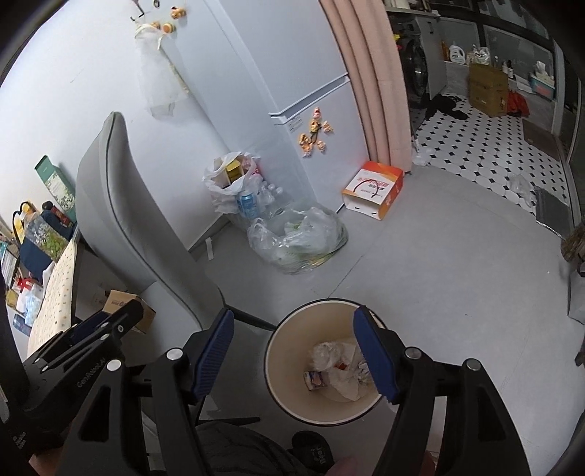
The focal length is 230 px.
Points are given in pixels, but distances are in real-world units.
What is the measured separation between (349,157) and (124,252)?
3.202 feet

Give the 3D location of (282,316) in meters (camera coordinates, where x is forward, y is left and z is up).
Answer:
(0.891, 0.042, -0.264)

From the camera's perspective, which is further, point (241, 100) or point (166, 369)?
point (241, 100)

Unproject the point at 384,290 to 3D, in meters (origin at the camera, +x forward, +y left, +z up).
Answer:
(0.787, -0.346, -0.148)

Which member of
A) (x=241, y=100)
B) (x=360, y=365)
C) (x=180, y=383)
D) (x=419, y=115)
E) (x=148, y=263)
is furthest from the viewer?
(x=419, y=115)

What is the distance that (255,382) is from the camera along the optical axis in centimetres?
77.0

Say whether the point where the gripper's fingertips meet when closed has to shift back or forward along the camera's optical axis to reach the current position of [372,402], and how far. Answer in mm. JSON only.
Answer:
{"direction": "forward", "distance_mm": 162}

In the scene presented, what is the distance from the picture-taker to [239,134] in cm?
88.5

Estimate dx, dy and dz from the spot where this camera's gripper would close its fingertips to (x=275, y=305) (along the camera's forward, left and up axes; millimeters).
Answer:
(799, 70, -191)

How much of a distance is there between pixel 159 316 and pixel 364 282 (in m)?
0.721

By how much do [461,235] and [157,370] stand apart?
1048mm

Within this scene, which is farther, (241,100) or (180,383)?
(241,100)

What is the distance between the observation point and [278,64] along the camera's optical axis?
0.520 m

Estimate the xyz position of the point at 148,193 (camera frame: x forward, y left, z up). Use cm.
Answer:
(36.1, 27.7, 11.1)

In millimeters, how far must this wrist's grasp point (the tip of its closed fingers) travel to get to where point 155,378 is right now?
86

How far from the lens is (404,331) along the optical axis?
2.222ft

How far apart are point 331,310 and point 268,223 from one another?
543mm

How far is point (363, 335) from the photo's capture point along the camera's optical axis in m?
0.099

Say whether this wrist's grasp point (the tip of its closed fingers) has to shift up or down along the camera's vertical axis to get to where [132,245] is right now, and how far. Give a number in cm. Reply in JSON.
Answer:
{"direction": "up", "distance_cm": 4.5}

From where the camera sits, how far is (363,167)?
1043mm

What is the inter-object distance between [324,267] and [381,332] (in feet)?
2.811

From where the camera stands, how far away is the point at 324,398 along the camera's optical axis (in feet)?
1.613

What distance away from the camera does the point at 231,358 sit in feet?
2.825

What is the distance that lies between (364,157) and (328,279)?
649mm

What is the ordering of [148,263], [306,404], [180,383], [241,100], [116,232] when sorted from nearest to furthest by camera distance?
[180,383], [116,232], [148,263], [306,404], [241,100]

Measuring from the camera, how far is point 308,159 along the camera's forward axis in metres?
0.791

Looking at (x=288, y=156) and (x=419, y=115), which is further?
(x=419, y=115)
